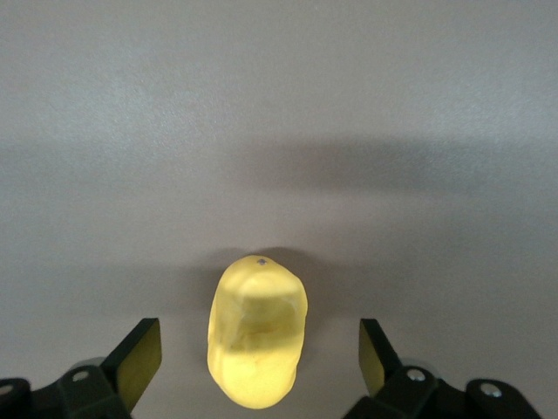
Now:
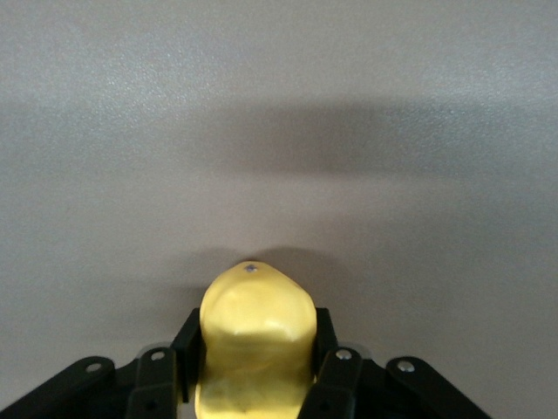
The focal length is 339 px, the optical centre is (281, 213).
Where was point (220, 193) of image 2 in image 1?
[238, 205]
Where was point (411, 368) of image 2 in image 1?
on the gripper
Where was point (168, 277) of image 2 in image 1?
[198, 269]
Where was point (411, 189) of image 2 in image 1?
[381, 201]
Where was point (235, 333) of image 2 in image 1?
[252, 303]
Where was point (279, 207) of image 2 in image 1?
[282, 215]
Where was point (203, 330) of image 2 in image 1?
[227, 303]
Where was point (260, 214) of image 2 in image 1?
[268, 220]
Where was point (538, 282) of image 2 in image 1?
[481, 272]
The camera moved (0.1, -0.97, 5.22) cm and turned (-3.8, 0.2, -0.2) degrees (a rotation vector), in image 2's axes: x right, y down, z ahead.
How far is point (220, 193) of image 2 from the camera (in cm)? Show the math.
In image 1: (238, 205)
Lens distortion: small
Without the rotation = (238, 205) rotated by (3.8, -0.2, 0.2) degrees = (237, 182)
Disparity in x = 237 - 220 = 17 px
Pixels from centre = 237 - 281 = -44 px
Depth = (focal length * move right - pixels from centre * move ahead) / disparity = (339 * 0.1 - (-44) * 5.22) / 17 = (33.9 - (-229.68)) / 17 = 263.58 / 17 = 15.5 cm
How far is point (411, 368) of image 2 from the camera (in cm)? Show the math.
In image 1: it moves with the camera, so can't triangulate
Estimated depth ~ 10.5 cm
